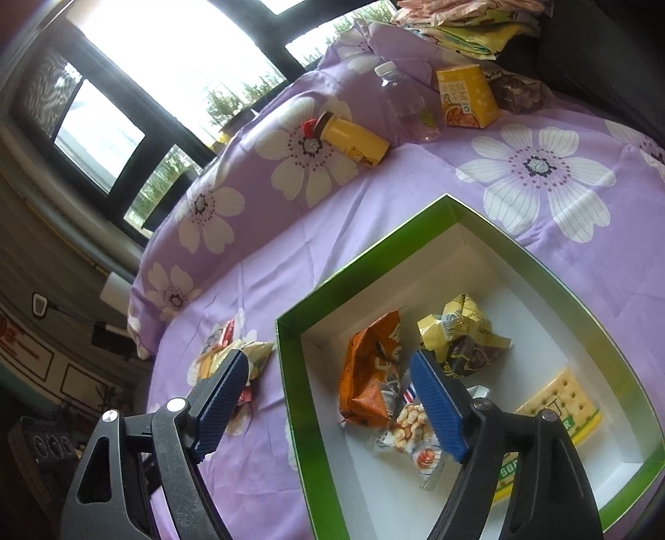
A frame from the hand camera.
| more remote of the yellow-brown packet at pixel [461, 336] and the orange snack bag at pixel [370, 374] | orange snack bag |
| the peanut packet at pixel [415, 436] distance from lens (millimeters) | 131 |
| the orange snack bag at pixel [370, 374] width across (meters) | 0.043 |
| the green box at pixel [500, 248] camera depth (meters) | 0.161 |
